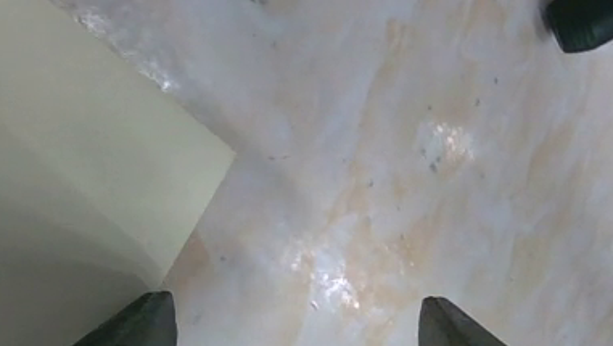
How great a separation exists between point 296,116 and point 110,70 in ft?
0.160

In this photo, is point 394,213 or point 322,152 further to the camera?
point 394,213

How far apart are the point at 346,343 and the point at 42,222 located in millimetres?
103

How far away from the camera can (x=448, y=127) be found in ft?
0.677

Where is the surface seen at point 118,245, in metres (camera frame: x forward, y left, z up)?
(0.139, 0.038, -0.015)

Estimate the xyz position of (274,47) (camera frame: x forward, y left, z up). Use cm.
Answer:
(15.4, 0.7, 2.7)

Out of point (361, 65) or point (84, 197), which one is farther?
point (361, 65)

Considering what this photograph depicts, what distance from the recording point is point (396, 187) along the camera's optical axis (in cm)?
19.6

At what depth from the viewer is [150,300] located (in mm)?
137

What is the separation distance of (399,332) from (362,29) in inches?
3.83

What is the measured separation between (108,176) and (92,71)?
0.80 inches

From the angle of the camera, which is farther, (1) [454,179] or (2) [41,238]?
(1) [454,179]

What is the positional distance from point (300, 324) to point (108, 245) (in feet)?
0.215

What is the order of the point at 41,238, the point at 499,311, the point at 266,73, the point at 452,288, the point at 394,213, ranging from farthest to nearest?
the point at 499,311
the point at 452,288
the point at 394,213
the point at 266,73
the point at 41,238

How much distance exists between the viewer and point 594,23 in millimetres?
213

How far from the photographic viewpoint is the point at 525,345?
0.283 m

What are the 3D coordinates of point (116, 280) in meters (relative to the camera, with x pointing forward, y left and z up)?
(0.141, 0.039, -0.022)

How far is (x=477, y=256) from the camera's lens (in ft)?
0.777

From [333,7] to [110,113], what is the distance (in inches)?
2.36

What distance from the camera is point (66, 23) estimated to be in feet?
0.397

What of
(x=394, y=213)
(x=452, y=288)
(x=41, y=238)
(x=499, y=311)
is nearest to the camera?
(x=41, y=238)

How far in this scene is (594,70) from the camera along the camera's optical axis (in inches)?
10.17

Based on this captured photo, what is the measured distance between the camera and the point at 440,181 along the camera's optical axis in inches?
8.26
